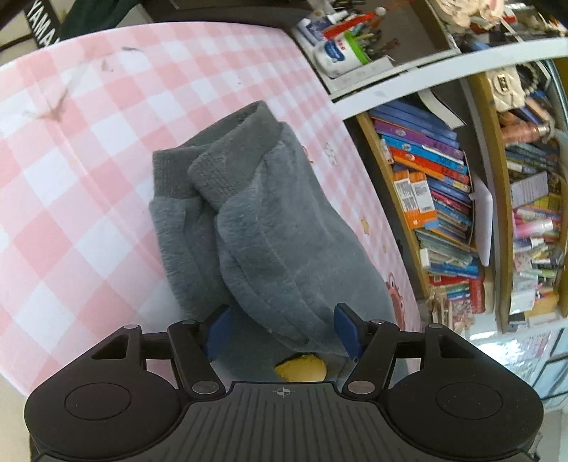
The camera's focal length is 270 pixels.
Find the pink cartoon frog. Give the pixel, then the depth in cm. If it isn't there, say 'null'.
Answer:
null
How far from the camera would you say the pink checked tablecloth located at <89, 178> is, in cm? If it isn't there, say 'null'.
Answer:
I'd say 11.6 centimeters.
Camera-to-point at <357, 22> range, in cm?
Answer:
The point at <357, 22> sits about 36.3 centimeters away.
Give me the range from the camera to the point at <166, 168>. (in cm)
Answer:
Around 13.0 centimeters.
